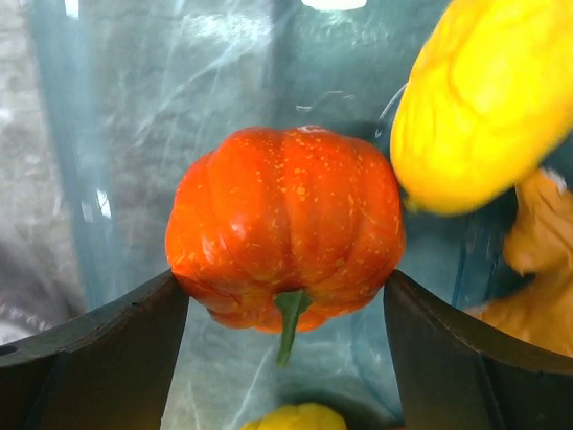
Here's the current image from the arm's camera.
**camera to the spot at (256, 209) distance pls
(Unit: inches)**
Approximately 4 in.

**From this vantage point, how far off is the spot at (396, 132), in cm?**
The camera is 11 cm from the spot at (396, 132).

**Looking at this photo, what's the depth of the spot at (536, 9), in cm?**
Close to 9 cm.

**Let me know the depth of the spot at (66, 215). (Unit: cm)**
The spot at (66, 215) sits about 26 cm away.

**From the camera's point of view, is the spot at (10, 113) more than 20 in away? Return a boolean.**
false

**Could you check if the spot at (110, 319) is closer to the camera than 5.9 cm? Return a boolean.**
false

